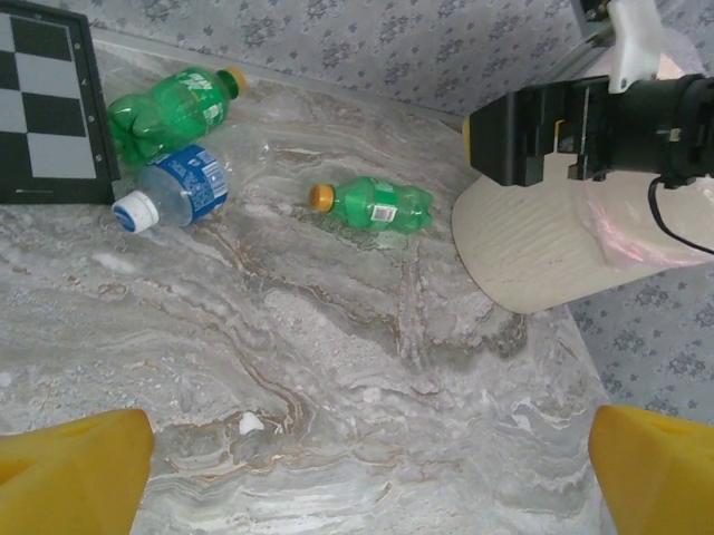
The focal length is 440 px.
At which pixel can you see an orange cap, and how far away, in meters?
[322,198], 0.478 meters

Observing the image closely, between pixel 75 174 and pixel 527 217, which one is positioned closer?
pixel 75 174

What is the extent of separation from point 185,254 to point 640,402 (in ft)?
2.479

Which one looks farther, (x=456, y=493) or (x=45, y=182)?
(x=456, y=493)

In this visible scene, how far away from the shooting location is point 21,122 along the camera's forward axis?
0.336m

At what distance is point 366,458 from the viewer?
0.423 metres

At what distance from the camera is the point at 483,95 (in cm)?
81.2

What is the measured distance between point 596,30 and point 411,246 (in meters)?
0.348

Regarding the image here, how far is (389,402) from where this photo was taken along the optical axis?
1.523ft

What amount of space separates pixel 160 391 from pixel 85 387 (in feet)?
0.172

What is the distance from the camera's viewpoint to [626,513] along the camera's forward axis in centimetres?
8.1

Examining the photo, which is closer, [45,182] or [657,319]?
[45,182]

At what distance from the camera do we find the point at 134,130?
1.244 ft

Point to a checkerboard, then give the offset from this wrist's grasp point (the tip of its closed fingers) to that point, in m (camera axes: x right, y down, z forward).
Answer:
(45,106), offset (-0.258, -0.166, 0.258)

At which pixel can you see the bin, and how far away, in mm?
(547, 245), 528 mm

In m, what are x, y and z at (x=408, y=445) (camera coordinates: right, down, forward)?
(0.048, 0.185, 0.456)

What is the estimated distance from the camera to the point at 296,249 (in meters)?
0.481

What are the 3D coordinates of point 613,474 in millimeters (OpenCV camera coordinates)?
(49, 41, 85)

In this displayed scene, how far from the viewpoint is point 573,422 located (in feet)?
2.038

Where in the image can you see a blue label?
[205, 181]

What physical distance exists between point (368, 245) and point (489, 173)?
0.840 feet
